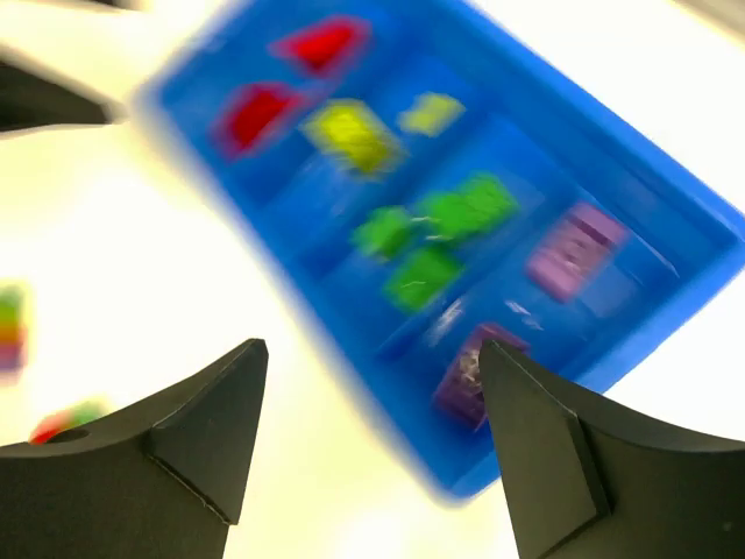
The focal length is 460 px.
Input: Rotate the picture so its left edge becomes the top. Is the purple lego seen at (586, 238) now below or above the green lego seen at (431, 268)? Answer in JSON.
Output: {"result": "below"}
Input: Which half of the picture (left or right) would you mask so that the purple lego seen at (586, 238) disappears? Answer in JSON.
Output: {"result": "right"}
